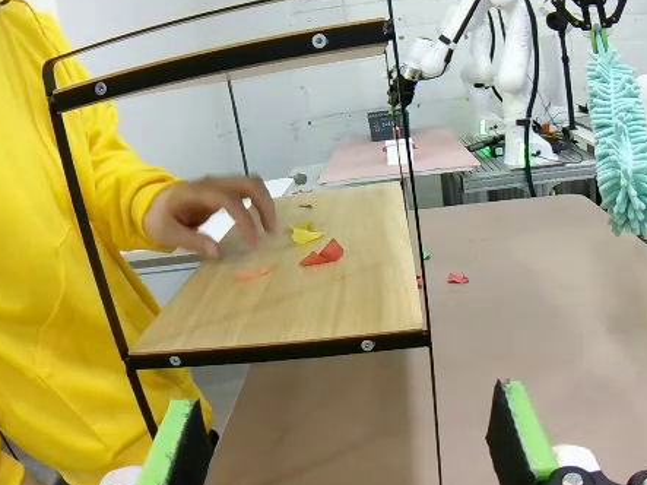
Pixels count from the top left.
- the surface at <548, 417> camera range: 439 millimetres
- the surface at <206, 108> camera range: 3124 millimetres
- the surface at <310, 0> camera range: 3343 millimetres
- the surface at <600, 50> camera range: 682 millimetres
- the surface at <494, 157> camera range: 2243 millimetres
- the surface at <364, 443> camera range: 455 millimetres
